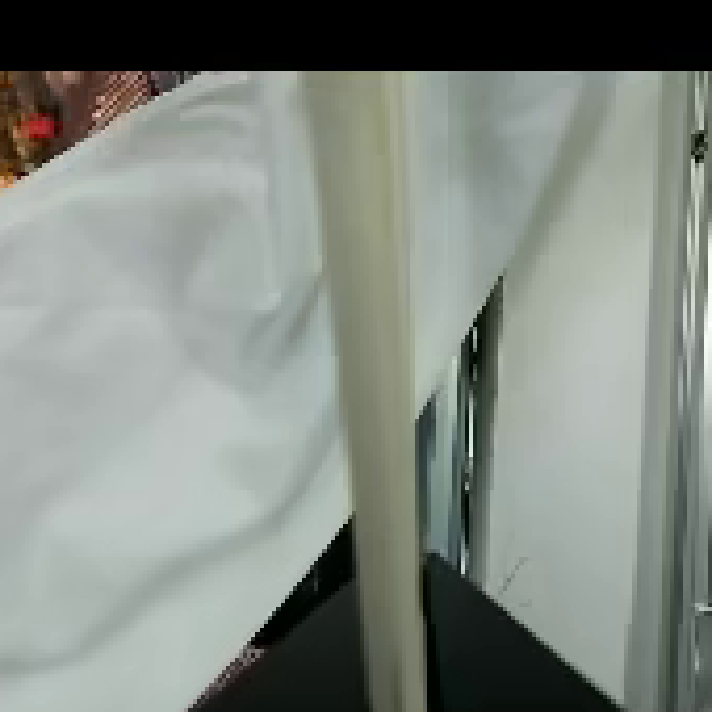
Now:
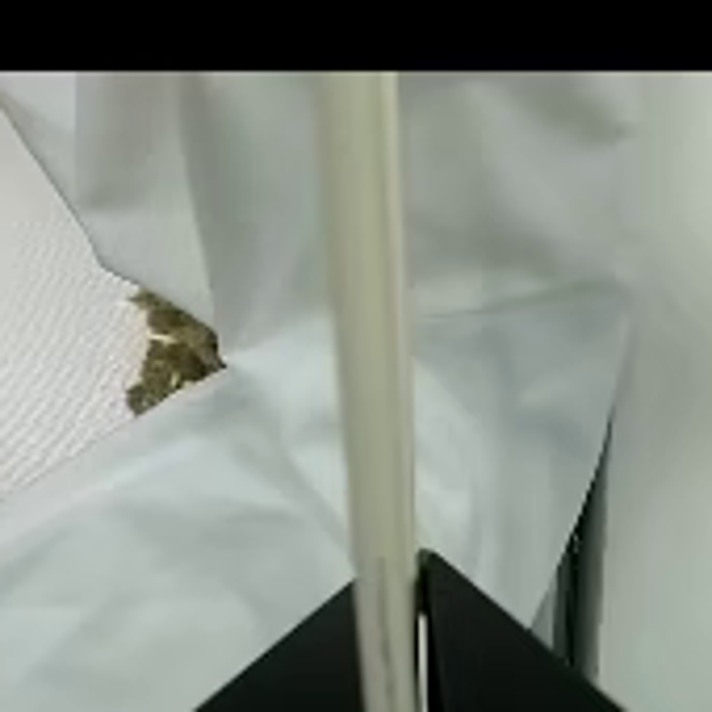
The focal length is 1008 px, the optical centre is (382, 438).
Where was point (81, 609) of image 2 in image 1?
[35, 314]
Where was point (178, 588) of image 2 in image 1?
[122, 299]
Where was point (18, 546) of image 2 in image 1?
out of view
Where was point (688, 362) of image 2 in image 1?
[578, 121]
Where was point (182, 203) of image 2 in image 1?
out of view
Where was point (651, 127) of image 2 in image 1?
out of view
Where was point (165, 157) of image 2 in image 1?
out of view
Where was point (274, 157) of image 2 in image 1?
out of view
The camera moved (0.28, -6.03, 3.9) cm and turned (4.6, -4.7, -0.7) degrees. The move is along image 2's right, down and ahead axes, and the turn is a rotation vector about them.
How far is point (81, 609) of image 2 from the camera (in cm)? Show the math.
Match in image 1: (35, 314)
Lens distortion: small
Without the rotation = (35, 314) rotated by (-4.6, 4.7, 0.7) degrees = (128, 394)
Shift in y = 394 - 609 = -215 px
Pixels from centre = 394 - 438 = -44 px
Depth = (focal length * move down - pixels from centre * move ahead) / shift = (1008 * (-6.03) - (-44) * 3.9) / (-215) = (-6078.24 - (-171.6)) / (-215) = -5906.64 / (-215) = 27.5 cm
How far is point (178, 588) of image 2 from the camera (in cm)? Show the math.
Match in image 1: (122, 299)
Lens distortion: small
Without the rotation = (122, 299) rotated by (-4.6, 4.7, 0.7) degrees = (211, 380)
Shift in y = 380 - 588 = -208 px
Pixels from centre = 380 - 438 = -58 px
Depth = (focal length * move down - pixels from centre * move ahead) / shift = (1008 * (-6.03) - (-58) * 3.9) / (-208) = (-6078.24 - (-226.2)) / (-208) = -5852.04 / (-208) = 28.1 cm
